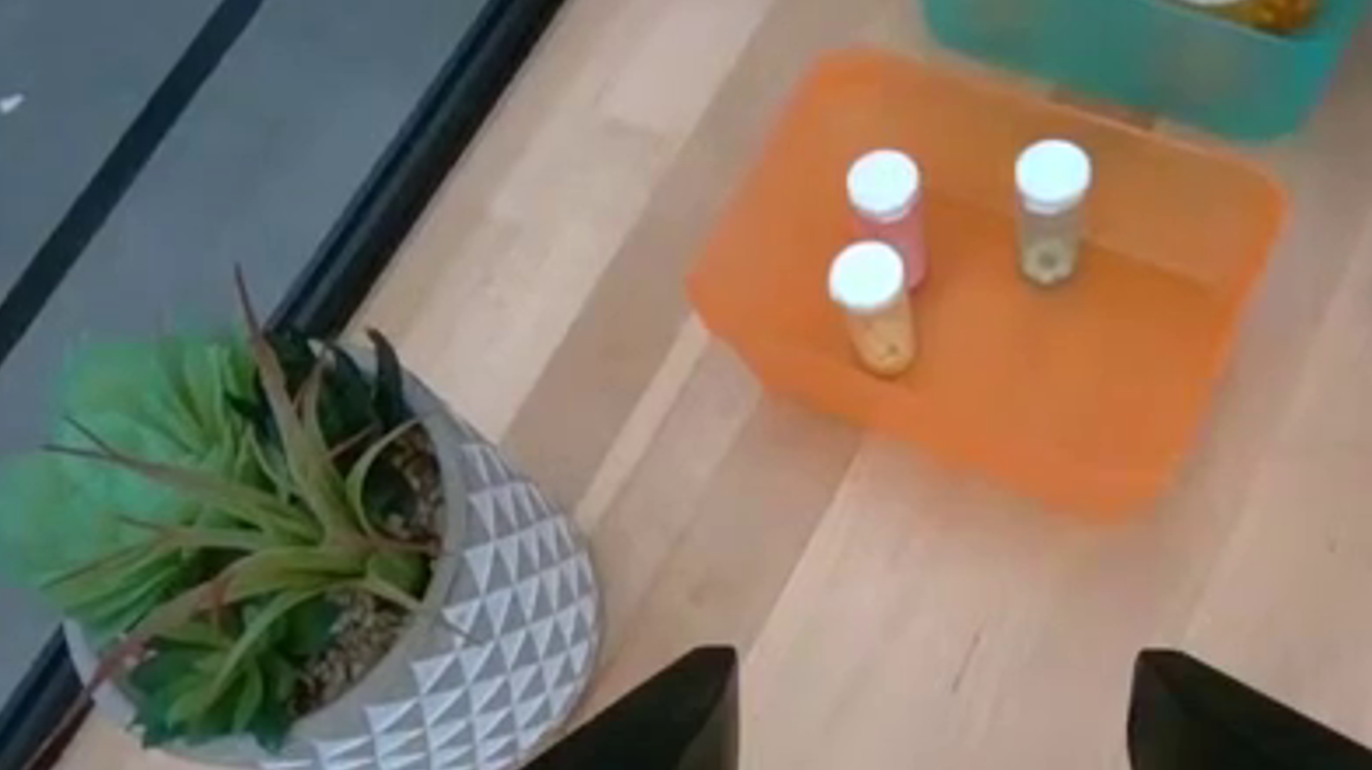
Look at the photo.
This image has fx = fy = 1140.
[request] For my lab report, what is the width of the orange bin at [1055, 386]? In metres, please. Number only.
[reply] 0.133
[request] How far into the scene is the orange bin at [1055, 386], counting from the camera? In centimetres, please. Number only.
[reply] 44.6
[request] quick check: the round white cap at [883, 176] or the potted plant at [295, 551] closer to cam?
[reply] potted plant
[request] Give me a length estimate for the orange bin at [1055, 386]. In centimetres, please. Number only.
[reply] 19.5
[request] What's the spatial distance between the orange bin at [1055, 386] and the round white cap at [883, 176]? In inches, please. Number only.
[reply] 4.1
